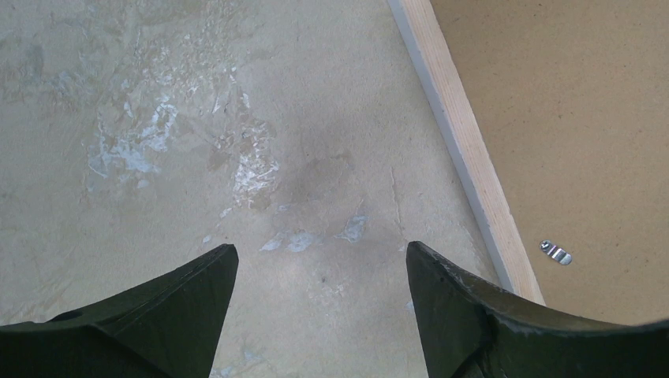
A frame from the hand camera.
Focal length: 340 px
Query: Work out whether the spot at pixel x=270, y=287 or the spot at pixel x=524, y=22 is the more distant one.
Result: The spot at pixel x=270, y=287.
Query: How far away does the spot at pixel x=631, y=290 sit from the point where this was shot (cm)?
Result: 21.6 centimetres.
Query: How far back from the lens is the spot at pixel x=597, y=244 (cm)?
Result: 21.0 centimetres.
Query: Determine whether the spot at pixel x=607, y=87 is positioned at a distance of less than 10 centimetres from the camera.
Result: No.
